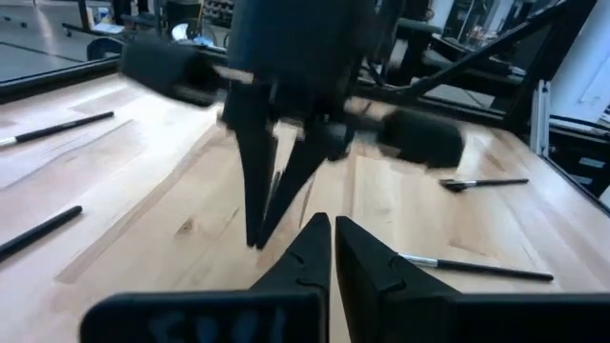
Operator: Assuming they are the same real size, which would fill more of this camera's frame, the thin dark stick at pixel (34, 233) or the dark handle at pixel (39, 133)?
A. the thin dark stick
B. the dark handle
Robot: A. the thin dark stick
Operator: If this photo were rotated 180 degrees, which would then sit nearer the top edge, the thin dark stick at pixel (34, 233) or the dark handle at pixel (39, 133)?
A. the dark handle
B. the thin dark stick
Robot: B. the thin dark stick
